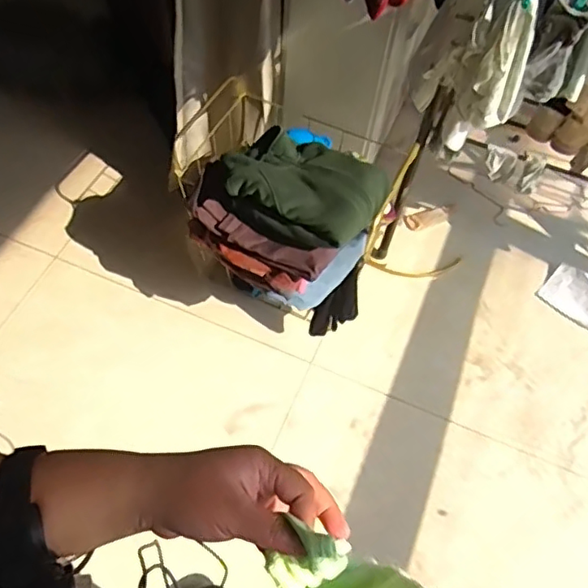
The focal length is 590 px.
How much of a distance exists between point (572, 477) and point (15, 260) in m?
1.567

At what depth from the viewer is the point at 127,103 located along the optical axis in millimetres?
1841

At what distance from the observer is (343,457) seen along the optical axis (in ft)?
4.631

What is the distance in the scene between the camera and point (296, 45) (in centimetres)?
152.2

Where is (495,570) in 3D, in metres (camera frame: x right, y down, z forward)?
(0.456, 0.627, 1.336)

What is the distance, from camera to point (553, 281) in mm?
1726

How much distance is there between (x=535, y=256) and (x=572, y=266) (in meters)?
0.107

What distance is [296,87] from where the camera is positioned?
161.4cm

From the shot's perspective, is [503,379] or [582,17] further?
[503,379]

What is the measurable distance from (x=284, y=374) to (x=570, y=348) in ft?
2.601

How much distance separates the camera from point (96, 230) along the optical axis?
173.0cm

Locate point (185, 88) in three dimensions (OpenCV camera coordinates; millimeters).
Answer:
(-267, -503, 1446)

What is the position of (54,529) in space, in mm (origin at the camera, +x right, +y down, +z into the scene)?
(-151, 148, 365)

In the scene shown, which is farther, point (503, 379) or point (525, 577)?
point (503, 379)

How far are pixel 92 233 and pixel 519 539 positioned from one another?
1389 millimetres

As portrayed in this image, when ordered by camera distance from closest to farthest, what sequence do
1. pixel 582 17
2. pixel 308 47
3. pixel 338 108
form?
pixel 582 17 → pixel 308 47 → pixel 338 108

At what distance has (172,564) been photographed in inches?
49.80

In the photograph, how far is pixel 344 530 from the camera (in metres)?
0.412

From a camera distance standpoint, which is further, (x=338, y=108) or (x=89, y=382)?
(x=338, y=108)

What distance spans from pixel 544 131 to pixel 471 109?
0.441m

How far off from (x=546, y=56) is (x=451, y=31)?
0.178 m

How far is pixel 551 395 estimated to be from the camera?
1.551 metres

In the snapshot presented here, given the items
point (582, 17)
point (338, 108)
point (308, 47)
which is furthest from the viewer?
point (338, 108)
